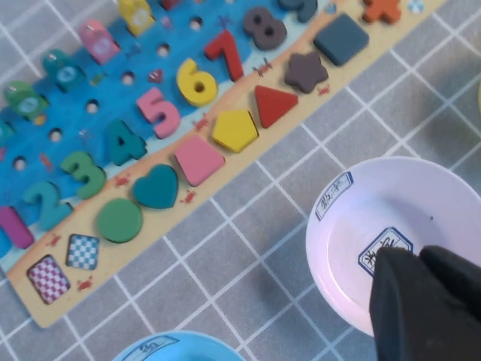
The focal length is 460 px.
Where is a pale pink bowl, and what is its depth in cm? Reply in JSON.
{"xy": [391, 203], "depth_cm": 33.8}
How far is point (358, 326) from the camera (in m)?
0.291
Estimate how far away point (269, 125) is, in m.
0.372
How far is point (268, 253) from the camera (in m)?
0.348
